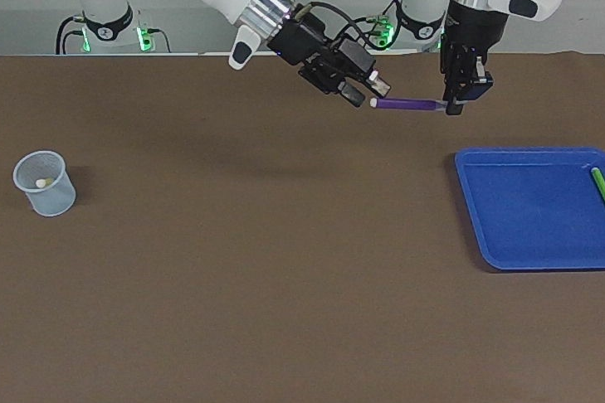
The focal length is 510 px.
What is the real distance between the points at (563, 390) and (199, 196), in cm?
70.3
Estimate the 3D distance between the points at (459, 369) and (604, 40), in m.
1.885
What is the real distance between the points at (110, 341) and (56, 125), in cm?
49.6
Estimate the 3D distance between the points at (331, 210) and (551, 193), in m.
0.449
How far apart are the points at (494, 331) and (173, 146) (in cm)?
70.0
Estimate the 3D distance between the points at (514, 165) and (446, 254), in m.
0.263
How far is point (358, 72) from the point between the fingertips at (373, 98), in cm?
7.8
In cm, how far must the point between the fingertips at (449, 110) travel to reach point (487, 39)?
14.4
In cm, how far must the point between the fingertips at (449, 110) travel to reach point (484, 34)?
15.1
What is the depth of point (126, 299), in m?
0.889
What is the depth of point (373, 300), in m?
0.896
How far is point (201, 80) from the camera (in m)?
1.190
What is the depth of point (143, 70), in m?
1.205
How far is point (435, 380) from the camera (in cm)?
82.0
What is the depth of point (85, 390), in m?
0.804
